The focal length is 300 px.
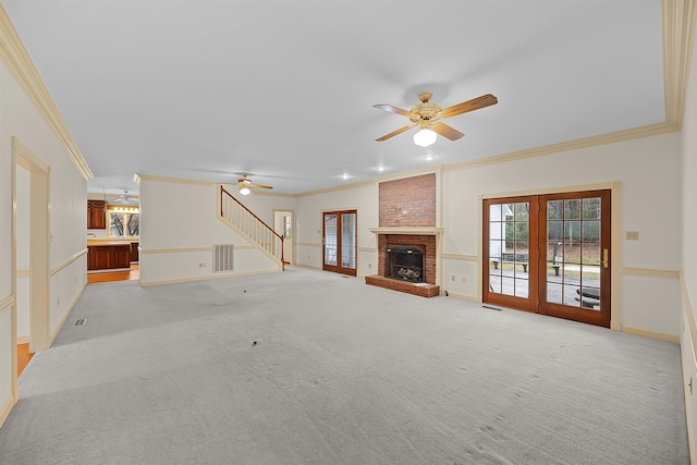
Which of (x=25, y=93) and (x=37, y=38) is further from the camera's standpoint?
(x=25, y=93)

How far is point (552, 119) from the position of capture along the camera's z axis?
3523 millimetres

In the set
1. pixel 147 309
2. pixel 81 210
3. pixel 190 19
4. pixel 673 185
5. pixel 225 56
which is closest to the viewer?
pixel 190 19

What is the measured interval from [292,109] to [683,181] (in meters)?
4.25

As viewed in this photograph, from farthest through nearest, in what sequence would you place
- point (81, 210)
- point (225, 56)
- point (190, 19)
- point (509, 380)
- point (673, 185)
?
point (81, 210)
point (673, 185)
point (509, 380)
point (225, 56)
point (190, 19)

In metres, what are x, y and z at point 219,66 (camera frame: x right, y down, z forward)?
(-1.05, -1.35, 2.43)

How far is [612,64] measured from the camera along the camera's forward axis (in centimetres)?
238

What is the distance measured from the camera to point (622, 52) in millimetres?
2217

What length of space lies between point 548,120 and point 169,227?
26.3 feet

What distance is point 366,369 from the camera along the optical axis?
2881 mm

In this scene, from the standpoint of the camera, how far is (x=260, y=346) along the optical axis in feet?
11.3

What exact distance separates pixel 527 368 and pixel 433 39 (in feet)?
9.95

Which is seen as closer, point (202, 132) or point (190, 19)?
point (190, 19)

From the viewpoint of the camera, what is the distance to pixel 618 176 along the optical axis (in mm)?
4055

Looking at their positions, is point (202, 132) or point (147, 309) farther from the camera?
point (147, 309)

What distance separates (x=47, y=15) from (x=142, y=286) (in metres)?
6.47

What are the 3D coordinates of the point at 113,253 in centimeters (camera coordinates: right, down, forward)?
(-732, 65, 932)

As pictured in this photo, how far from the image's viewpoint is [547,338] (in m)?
3.75

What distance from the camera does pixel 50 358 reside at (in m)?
3.14

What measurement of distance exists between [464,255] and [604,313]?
2236 millimetres

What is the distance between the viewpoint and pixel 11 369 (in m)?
2.27

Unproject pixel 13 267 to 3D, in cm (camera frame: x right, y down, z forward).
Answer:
(-265, 28, 236)

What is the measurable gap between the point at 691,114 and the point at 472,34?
1.73 meters
